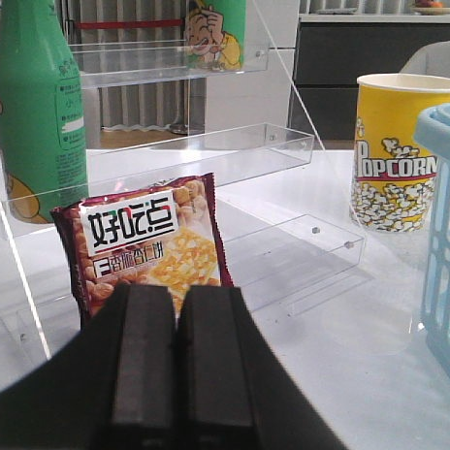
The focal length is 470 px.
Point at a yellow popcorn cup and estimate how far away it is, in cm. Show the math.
Location: (395, 172)
Endpoints: (406, 231), (414, 75)
Apparent size = sqrt((414 - 406)^2 + (231 - 75)^2) = 156 px
Real size: about 19.5 cm
Distance = focal length * real size / apparent size = 470 * 19.5 / 156 = 58.8 cm
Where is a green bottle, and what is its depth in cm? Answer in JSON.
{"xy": [35, 73], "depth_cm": 33.4}
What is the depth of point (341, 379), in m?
0.364
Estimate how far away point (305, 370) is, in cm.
37.1
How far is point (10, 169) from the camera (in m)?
0.368
